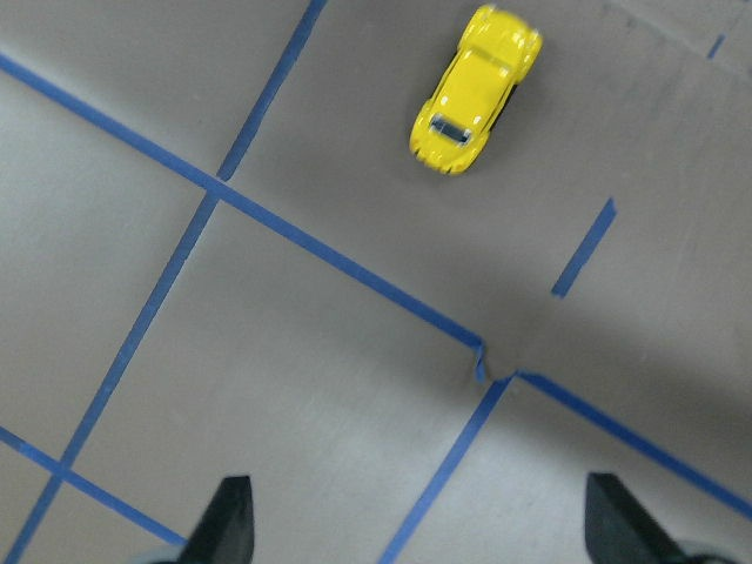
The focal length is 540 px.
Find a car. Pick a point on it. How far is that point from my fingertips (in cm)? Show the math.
Where the fingertips would meet: pixel (421, 479), depth ≈ 16.0 cm
Car: pixel (497, 47), depth ≈ 34.5 cm
Ahead = object depth − fingertip depth = 34.5 − 16.0 = 18.5 cm
Right of the fingertips ≈ 6.2 cm
Down from the fingertips ≈ -20.7 cm
Distance = √(ahead² + right² + down²) = √(18.5² + 6.2² + (-20.7)²) = 28.4 cm
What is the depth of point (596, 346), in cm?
38.0
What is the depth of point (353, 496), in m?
0.40
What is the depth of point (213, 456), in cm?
39.9
